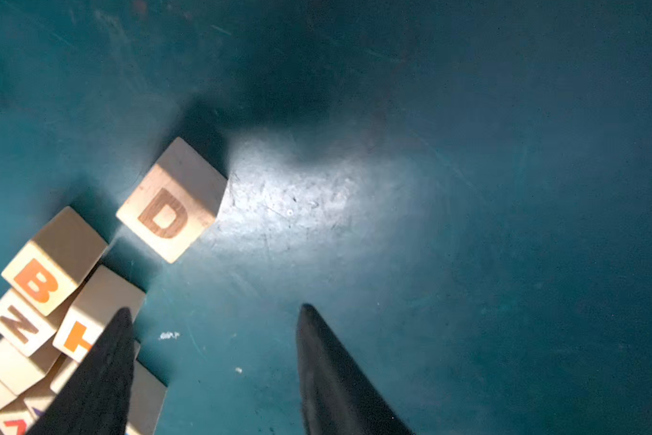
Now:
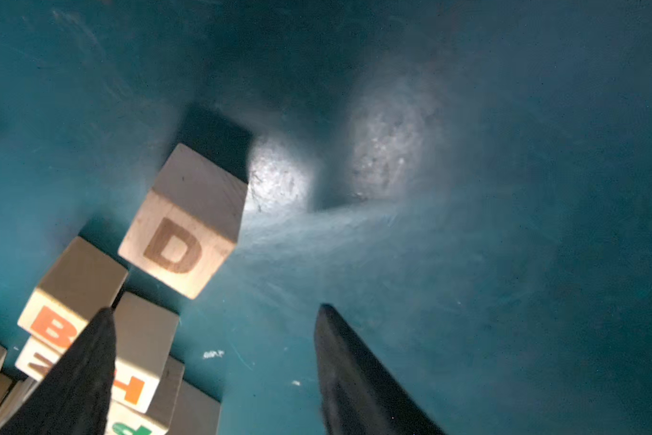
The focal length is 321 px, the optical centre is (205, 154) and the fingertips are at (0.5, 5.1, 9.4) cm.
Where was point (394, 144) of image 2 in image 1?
[343, 165]
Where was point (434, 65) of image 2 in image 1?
[377, 110]
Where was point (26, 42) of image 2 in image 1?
[66, 31]
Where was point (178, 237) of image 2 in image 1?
[170, 206]
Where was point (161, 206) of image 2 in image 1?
[161, 178]
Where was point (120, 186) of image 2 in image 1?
[118, 165]
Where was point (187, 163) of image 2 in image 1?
[184, 152]
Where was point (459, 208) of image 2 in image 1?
[385, 224]
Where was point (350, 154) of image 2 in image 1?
[311, 168]
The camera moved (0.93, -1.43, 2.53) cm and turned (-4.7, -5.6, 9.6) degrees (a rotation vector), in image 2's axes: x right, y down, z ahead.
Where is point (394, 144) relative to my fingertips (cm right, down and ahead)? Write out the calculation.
Match in image 1: (343, 165)
Lens distortion: small, but non-square pixels can throw off triangulation
Depth ≈ 10.2 cm
Right of the camera = (x - centre x) × depth / focal length = (394 - 205) × 10.2 / 321 = 6.0 cm
Down from the camera = (y - centre y) × depth / focal length = (144 - 154) × 10.2 / 321 = -0.3 cm
Offset = (right, down, depth) - fingertips = (6.0, -0.3, 10.2) - (0.5, 5.1, 9.4) = (5.5, -5.4, 0.8) cm
Between the fingers? no
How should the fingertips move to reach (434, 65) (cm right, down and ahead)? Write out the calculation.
Match in image 1: (377, 110)
Lens distortion: small
Corrected for the turn = (377, 110) rotated by (4.7, 5.6, -9.6) degrees = (410, 46)
Shift in x = 410 - 434 = -24 px
Pixels from centre = 410 - 205 = 205 px
Depth = (focal length × move right - pixels from centre × move ahead) / shift = (321 × 0.93 - 205 × 2.53) / (-24) = (298.53 - 518.65) / (-24) = -220.12 / (-24) = 9.2 cm
Right of the camera ≈ 6.6 cm
Down from the camera ≈ -2.4 cm
Offset = (right, down, depth) - fingertips = (6.6, -2.4, 9.2) - (0.5, 5.1, 9.4) = (6.1, -7.5, -0.2) cm
Between the fingers? no
